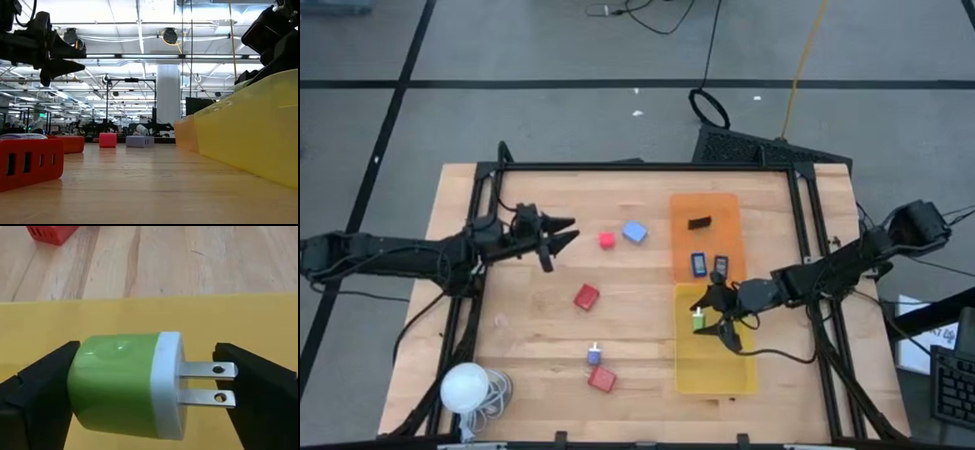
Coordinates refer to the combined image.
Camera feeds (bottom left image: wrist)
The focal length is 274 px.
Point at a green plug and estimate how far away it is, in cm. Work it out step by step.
Pixel: (126, 383)
Opposite edges: (147, 437), (155, 333)
Apparent size = √((155 − 147)² + (437 − 333)²) = 104 px
Real size ≈ 3.3 cm
Depth = focal length × real size ÷ apparent size = 274 × 3.3 ÷ 104 = 8.7 cm
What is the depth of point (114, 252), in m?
0.275
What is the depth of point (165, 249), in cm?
26.4
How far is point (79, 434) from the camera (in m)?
0.171
